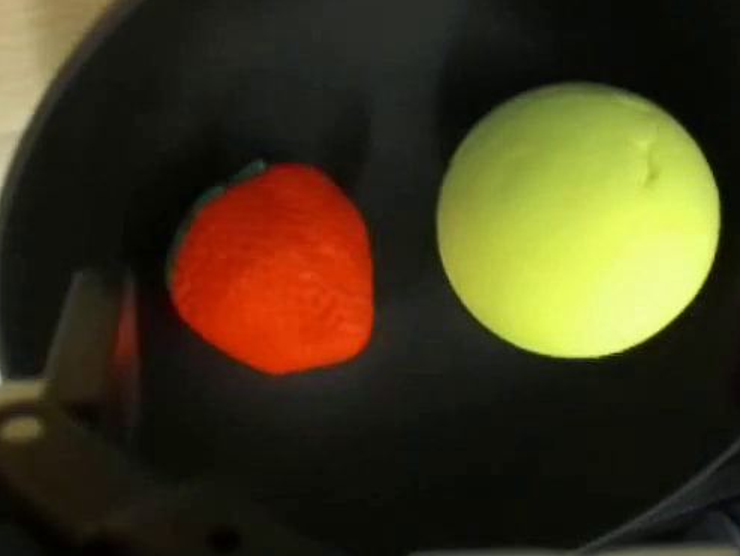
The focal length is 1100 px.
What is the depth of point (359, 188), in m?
0.264
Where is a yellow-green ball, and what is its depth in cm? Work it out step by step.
Location: (578, 212)
Edges: (437, 220), (719, 220)
Size in the image = 719 - 437 = 282 px
Real size ~ 5.6 cm
Distance from the camera = focal length * real size / size in the image = 1100 * 5.6 / 282 = 21.8 cm
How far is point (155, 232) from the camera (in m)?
0.253
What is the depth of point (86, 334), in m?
0.135
